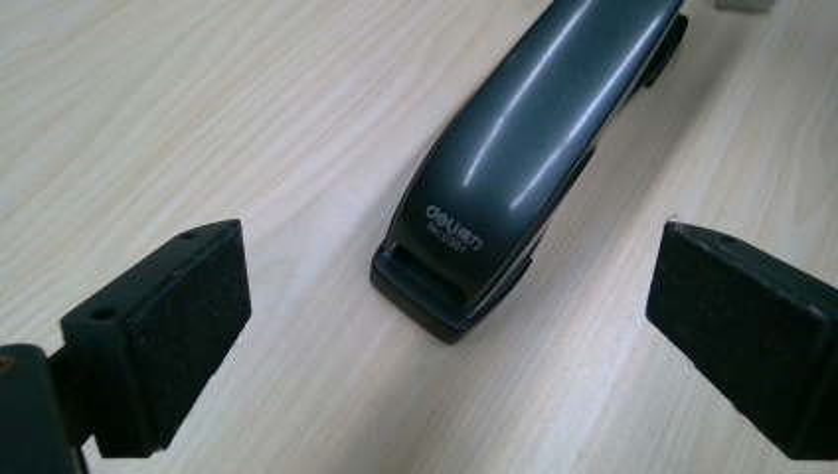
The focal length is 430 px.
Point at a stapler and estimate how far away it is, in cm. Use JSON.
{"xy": [510, 153], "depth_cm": 13.6}
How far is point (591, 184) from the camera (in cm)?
20.4
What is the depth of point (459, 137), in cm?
13.9
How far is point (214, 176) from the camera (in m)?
0.19
